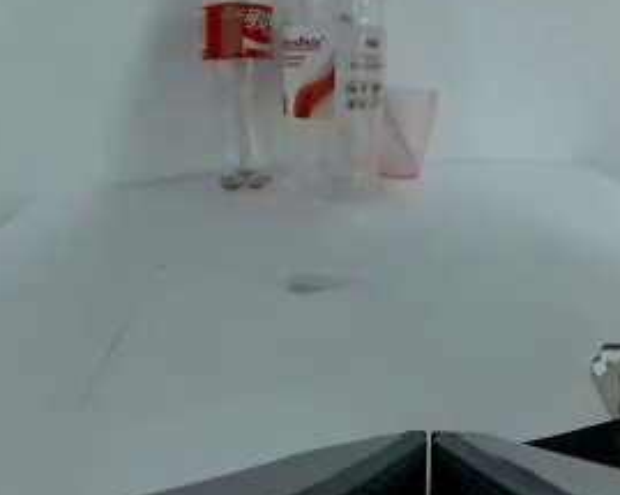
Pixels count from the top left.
Which is at a greater distance from the camera, the spot at pixel (102, 245) or the spot at pixel (250, 157)? Answer in JSON.
Answer:
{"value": "spot at pixel (250, 157)"}
How far off is the spot at pixel (558, 282) from whoever took this picture in centimetres? Answer in JSON.
Answer:
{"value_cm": 19.7}
What distance is there between the spot at pixel (510, 134) and the spot at pixel (558, 282) in centimetres? Answer in JSON.
Answer:
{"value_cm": 33.9}
Depth to the spot at pixel (510, 134), please. Use centimetres. Answer in JSON.
Answer:
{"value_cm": 44.5}
At what distance from the camera does the spot at pixel (291, 371) appear in centimetres? Answer in JSON.
Answer:
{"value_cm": 15.7}
